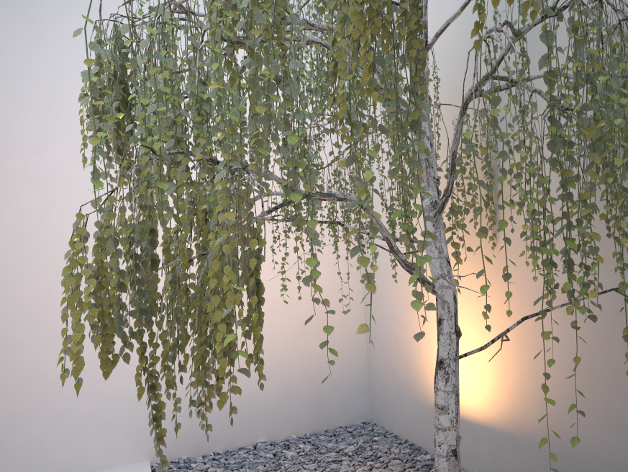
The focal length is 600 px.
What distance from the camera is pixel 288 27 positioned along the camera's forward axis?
239 centimetres

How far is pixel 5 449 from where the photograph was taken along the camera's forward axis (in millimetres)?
3993

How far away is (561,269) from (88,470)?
3182 millimetres

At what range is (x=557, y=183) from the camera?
7.65ft

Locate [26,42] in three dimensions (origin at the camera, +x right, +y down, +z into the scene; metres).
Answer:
(-1.64, -1.12, 4.22)

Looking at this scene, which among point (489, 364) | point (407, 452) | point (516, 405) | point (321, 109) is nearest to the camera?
point (321, 109)

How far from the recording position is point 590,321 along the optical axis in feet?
7.01

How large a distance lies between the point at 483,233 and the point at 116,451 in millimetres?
3493

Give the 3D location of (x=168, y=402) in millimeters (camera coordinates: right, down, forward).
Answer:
(-890, 1080, 4223)

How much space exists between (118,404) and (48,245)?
1049 millimetres

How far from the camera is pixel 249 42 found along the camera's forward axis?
145 cm

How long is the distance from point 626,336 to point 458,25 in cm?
199

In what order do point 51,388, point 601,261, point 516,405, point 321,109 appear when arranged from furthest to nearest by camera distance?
point 51,388 → point 516,405 → point 321,109 → point 601,261

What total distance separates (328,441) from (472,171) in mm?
2241

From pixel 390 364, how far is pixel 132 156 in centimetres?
244

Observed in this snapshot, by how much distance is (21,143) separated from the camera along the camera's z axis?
13.7ft

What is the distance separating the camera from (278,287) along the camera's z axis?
14.7 ft

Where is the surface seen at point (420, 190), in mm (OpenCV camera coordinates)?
(263, -118, 1543)

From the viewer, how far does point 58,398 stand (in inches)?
161

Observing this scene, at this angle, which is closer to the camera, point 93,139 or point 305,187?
point 93,139

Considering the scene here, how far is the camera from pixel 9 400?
402cm

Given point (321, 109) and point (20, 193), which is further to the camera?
point (20, 193)

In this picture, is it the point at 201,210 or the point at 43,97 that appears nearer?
the point at 201,210
